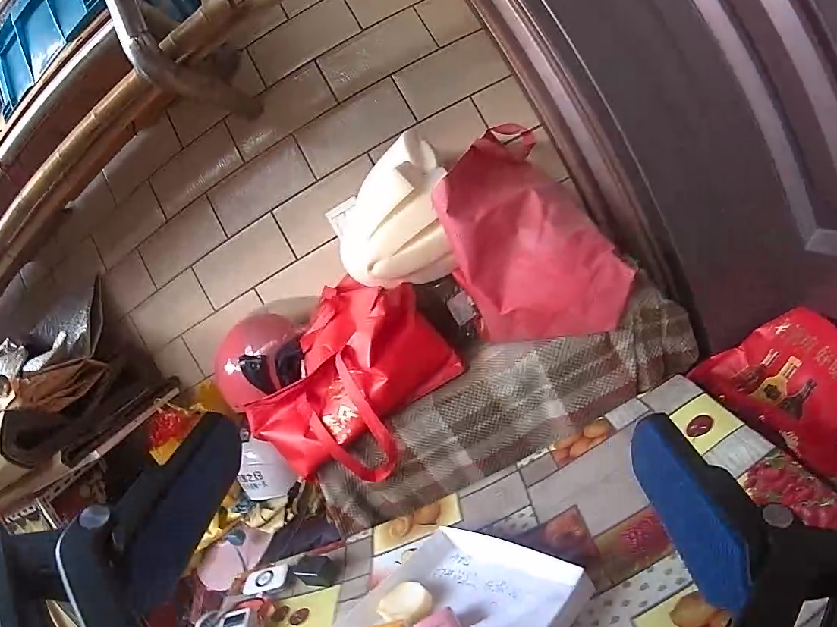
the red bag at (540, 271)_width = 9.1 in
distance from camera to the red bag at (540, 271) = 28.0 in
